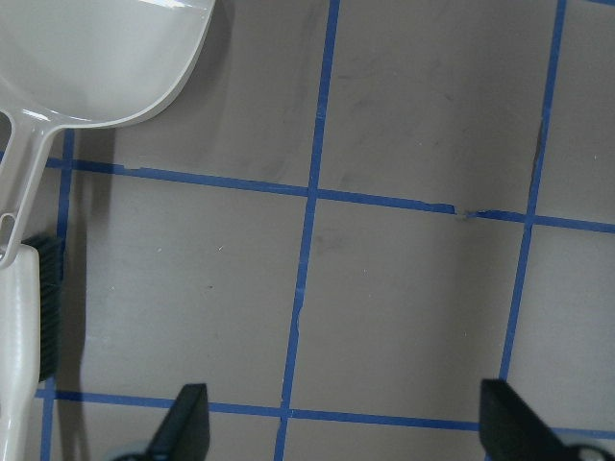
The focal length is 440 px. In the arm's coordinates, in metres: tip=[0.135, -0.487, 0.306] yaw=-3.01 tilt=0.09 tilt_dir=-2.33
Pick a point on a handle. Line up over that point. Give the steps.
Handle: pixel (26, 153)
Going straight down, the gripper lands at: (301, 276)
Error right in the image ~ -0.231 m
Error up in the image ~ 0.119 m
Image right, in the arm's axes = (cos(yaw), sin(yaw)) = (cos(-3.01), sin(-3.01)) = (-0.991, -0.131)
Image up, in the arm's axes = (-sin(yaw), cos(yaw)) = (0.131, -0.991)
Move = error right * image right + error up * image up = -0.231 * (-0.991, -0.131) + 0.119 * (0.131, -0.991) = (0.245, -0.088) m
Goal = tip + move = (0.135, -0.487) + (0.245, -0.088) = (0.380, -0.575) m
Length of the move = sqrt(0.245**2 + (-0.088)**2) = 0.260 m
Lined up before moving (within 0.02 m)? 0.260 >= 0.02, so no
